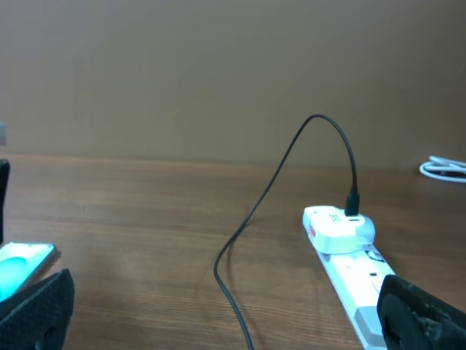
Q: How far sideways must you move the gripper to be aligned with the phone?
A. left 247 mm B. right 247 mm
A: A.
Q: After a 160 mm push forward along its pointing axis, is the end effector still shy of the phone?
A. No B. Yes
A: B.
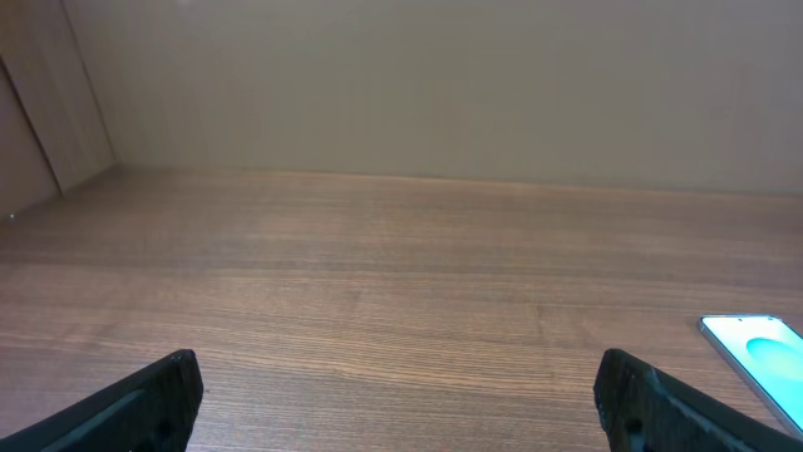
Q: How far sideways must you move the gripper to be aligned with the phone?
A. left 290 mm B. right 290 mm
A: B.
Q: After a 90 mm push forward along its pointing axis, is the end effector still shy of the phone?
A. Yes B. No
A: A.
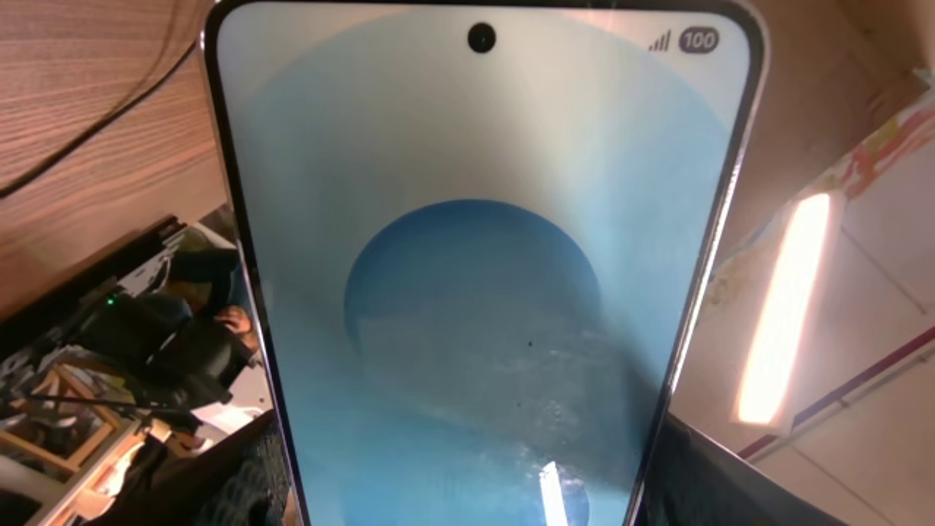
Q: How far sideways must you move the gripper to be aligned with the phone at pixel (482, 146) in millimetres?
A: right 3 mm
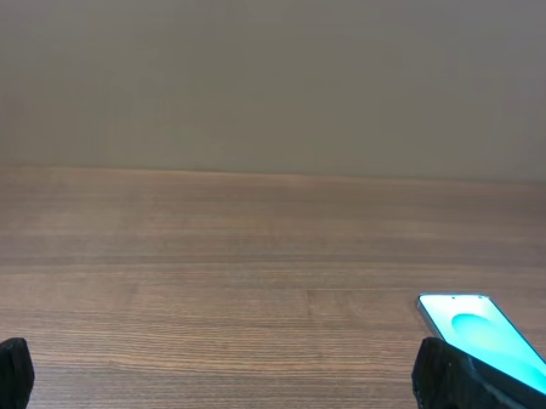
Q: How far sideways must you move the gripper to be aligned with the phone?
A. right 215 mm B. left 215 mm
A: A.
